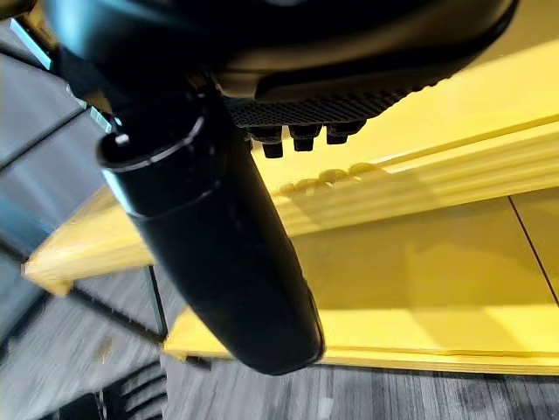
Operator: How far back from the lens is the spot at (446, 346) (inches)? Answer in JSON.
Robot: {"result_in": 16.6}
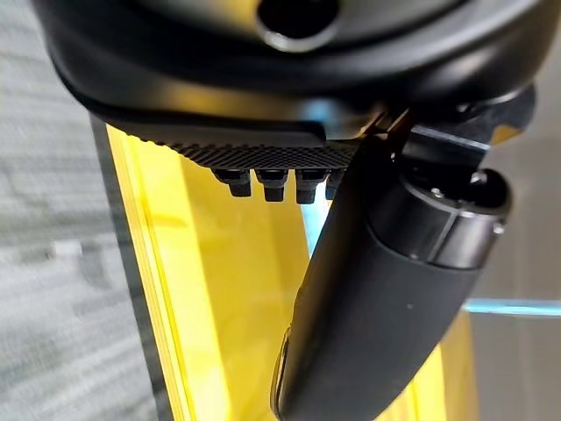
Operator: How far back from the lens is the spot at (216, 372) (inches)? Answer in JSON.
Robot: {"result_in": 19.3}
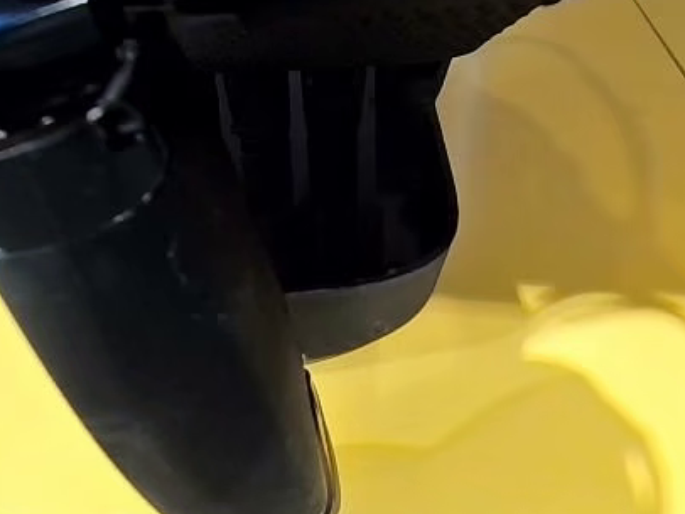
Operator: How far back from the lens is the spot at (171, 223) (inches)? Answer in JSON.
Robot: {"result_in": 2.0}
